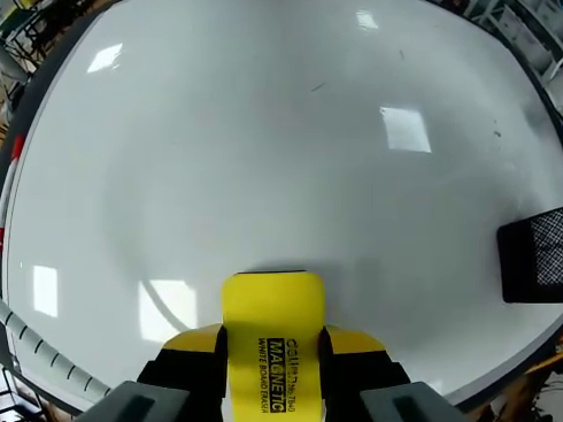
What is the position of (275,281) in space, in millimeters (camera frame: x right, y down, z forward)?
(-3, 32, 106)

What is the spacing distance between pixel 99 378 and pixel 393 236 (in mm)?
244

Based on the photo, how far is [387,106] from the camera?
7.00 inches

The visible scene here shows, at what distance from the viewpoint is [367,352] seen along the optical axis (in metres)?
0.074

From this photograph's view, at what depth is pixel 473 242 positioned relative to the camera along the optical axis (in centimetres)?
15.1

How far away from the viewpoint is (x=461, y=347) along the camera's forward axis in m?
0.129

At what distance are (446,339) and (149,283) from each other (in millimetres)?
215

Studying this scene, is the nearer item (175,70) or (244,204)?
(244,204)

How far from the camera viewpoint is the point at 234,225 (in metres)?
0.147

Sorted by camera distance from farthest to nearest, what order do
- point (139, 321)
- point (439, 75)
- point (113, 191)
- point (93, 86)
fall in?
point (439, 75) → point (93, 86) → point (113, 191) → point (139, 321)

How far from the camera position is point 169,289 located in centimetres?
13.5

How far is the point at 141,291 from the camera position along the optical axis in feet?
0.436

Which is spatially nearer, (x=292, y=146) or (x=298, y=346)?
(x=298, y=346)

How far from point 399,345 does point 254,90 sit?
21.5 cm

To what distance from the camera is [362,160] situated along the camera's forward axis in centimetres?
16.2

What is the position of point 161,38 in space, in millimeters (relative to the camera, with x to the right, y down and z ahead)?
(-132, -198, 197)

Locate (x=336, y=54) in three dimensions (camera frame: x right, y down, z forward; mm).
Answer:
(53, -149, 192)

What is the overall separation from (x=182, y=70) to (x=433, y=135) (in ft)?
0.754

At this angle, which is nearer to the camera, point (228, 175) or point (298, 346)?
point (298, 346)

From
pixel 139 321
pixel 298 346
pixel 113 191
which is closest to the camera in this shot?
pixel 298 346

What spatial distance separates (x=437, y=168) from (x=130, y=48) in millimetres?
339

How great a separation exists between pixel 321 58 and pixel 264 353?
0.754ft

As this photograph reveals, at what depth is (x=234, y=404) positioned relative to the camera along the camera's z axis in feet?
0.286
